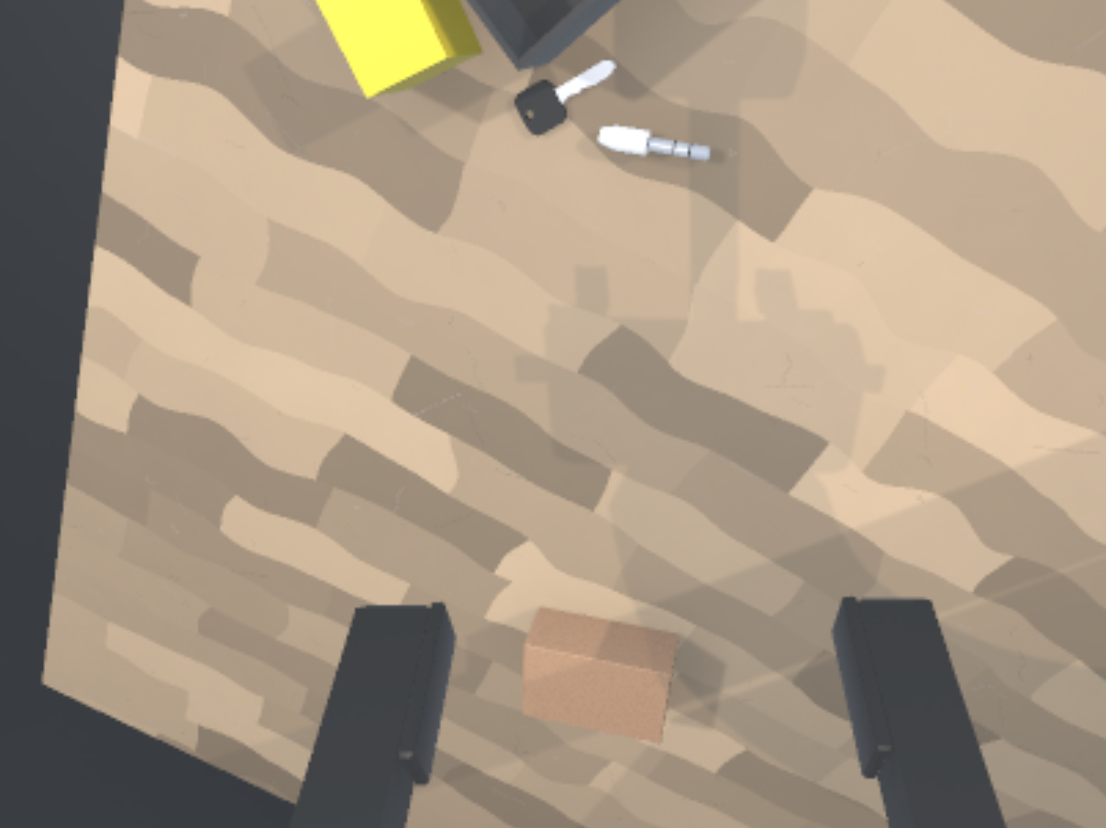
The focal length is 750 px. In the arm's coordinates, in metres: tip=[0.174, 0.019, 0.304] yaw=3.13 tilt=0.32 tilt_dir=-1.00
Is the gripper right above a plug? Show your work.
Plug: pixel (645, 144)
Spot straight below the gripper: (747, 184)
Gap right in the picture ≈ -0.048 m
Gap up in the picture ≈ 0.019 m
Picture right, in the arm's axes = (cos(yaw), sin(yaw)) = (cos(3.13), sin(3.13)) = (-1.000, 0.012)
Picture up, in the arm's axes = (-sin(yaw), cos(yaw)) = (-0.012, -1.000)
Move = gap right × picture right + gap up × picture up = -0.048 × (-1.000, 0.012) + 0.019 × (-0.012, -1.000) = (0.048, -0.020) m
New position = tip + move = (0.174, 0.019) + (0.048, -0.020) = (0.222, -0.001) m
Length of the move = √(0.048² + (-0.020)²) = 0.052 m
Lined up (within 0.02 m)? 0.052 ≥ 0.02, so no
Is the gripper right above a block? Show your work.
Block: pixel (400, 23)
Spot straight below the gripper: (747, 184)
Gap right in the picture ≈ -0.147 m
Gap up in the picture ≈ 0.071 m
Picture right, in the arm's axes = (cos(yaw), sin(yaw)) = (cos(3.13), sin(3.13)) = (-1.000, 0.012)
Picture up, in the arm's axes = (-sin(yaw), cos(yaw)) = (-0.012, -1.000)
Move = gap right × picture right + gap up × picture up = -0.147 × (-1.000, 0.012) + 0.071 × (-0.012, -1.000) = (0.146, -0.073) m
New position = tip + move = (0.174, 0.019) + (0.146, -0.073) = (0.320, -0.054) m
Length of the move = √(0.146² + (-0.073)²) = 0.163 m
Lined up (within 0.02 m)? 0.163 ≥ 0.02, so no
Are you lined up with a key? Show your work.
Key: pixel (554, 97)
Spot straight below the gripper: (747, 184)
Gap right in the picture ≈ -0.093 m
Gap up in the picture ≈ 0.039 m
Picture right, in the arm's axes = (cos(yaw), sin(yaw)) = (cos(3.13), sin(3.13)) = (-1.000, 0.012)
Picture up, in the arm's axes = (-sin(yaw), cos(yaw)) = (-0.012, -1.000)
Move = gap right × picture right + gap up × picture up = -0.093 × (-1.000, 0.012) + 0.039 × (-0.012, -1.000) = (0.093, -0.040) m
New position = tip + move = (0.174, 0.019) + (0.093, -0.040) = (0.267, -0.021) m
Length of the move = √(0.093² + (-0.040)²) = 0.101 m
Lined up (within 0.02 m)? 0.101 ≥ 0.02, so no
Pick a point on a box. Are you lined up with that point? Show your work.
Box: pixel (598, 675)
Spot straight below the gripper: (747, 184)
Gap right in the picture ≈ -0.077 m
Gap up in the picture ≈ -0.307 m
Picture right, in the arm's axes = (cos(yaw), sin(yaw)) = (cos(3.13), sin(3.13)) = (-1.000, 0.012)
Picture up, in the arm's axes = (-sin(yaw), cos(yaw)) = (-0.012, -1.000)
Move = gap right × picture right + gap up × picture up = -0.077 × (-1.000, 0.012) + (-0.307) × (-0.012, -1.000) = (0.081, 0.306) m
New position = tip + move = (0.174, 0.019) + (0.081, 0.306) = (0.255, 0.325) m
Length of the move = √(0.081² + 0.306²) = 0.317 m
Lined up (within 0.02 m)? 0.317 ≥ 0.02, so no
